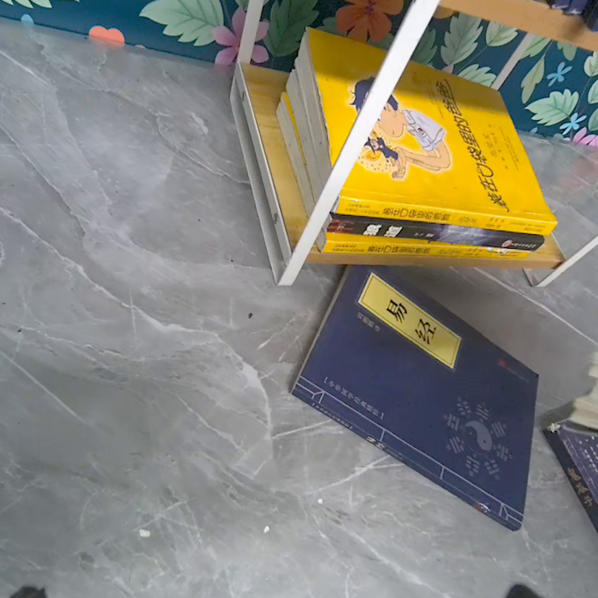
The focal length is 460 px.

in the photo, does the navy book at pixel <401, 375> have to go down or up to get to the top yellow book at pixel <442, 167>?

up

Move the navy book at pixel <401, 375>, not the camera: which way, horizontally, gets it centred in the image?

left

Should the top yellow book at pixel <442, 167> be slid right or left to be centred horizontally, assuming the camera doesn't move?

left

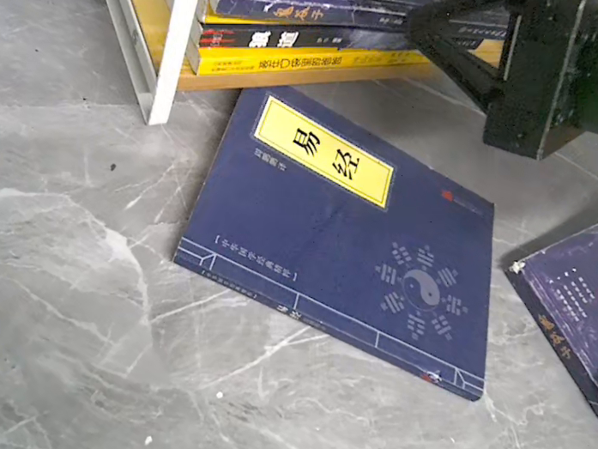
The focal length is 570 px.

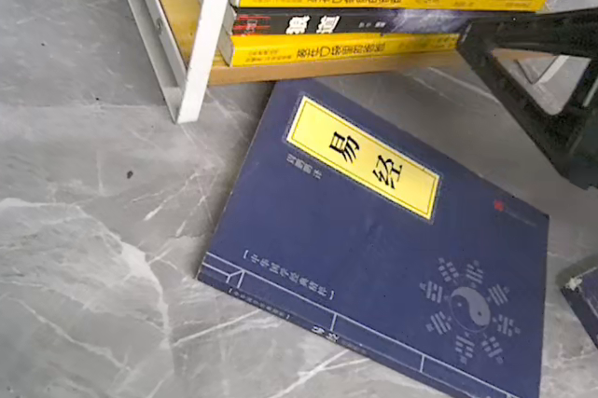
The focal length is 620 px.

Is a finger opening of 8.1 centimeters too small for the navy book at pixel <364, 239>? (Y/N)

Y

